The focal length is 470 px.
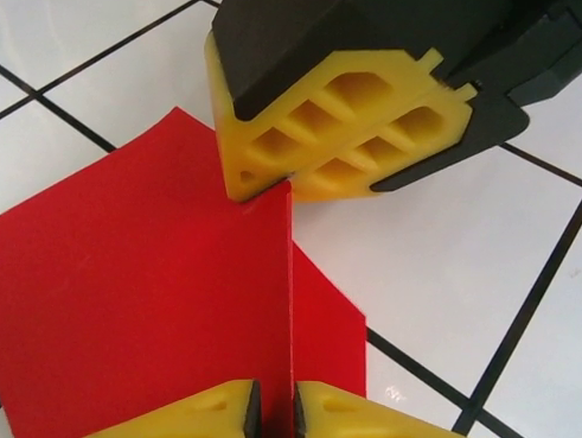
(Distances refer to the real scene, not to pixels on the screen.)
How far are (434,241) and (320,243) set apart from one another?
38 mm

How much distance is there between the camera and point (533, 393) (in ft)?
0.43

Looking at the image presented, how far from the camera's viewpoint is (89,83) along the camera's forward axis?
0.656 feet

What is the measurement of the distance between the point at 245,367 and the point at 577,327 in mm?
100

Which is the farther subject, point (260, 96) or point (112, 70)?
point (112, 70)

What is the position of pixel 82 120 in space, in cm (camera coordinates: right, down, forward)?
(-8.4, -4.0, 18.6)

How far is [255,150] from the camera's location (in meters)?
0.11

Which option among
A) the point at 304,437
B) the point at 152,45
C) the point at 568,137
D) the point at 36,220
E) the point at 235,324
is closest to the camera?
the point at 304,437

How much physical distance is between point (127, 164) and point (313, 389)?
119 mm

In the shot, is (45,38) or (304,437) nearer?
(304,437)

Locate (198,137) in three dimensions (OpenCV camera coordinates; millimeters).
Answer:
(-35, -31, 178)

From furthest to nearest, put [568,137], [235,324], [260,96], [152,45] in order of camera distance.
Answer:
[152,45] > [568,137] > [235,324] > [260,96]

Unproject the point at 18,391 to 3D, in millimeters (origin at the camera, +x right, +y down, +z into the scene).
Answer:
(-74, 47, 122)

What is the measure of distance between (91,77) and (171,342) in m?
0.13

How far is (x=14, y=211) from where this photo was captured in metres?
0.16

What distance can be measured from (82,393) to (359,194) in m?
0.09

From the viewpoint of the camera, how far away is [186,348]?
130 millimetres

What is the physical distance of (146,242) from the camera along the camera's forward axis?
15.0 centimetres

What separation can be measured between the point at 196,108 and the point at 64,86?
6.0cm

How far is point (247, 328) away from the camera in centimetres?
12.7

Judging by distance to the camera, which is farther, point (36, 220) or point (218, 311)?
point (36, 220)

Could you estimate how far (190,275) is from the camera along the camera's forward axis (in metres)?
0.14

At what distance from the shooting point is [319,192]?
125mm
